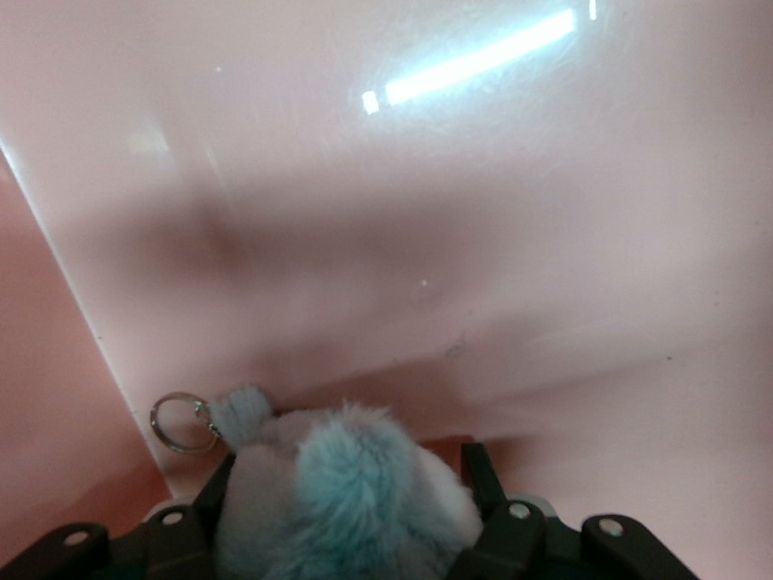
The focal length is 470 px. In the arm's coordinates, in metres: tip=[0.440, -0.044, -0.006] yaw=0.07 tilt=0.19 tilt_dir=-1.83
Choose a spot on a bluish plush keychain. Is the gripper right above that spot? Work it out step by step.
Bluish plush keychain: at (344, 489)
Going straight down, the gripper lands at: (358, 462)
Error right in the picture ≈ 0.002 m
Error up in the picture ≈ 0.022 m, ignoring height (the point only appears below the landing spot because of the viewpoint)
Picture right, in the arm's axes = (cos(yaw), sin(yaw)) = (cos(0.07), sin(0.07)) = (0.998, 0.070)
Picture up, in the arm's axes = (-sin(yaw), cos(yaw)) = (-0.070, 0.998)
Move = error right × picture right + error up × picture up = 0.002 × (0.998, 0.070) + 0.022 × (-0.070, 0.998) = (0.000, 0.022) m
Target = tip + move = (0.440, -0.044) + (0.000, 0.022) = (0.440, -0.022) m
Length of the move = √(0.000² + 0.022²) = 0.022 m
Lined up (within 0.02 m)? 0.022 ≥ 0.02, so no
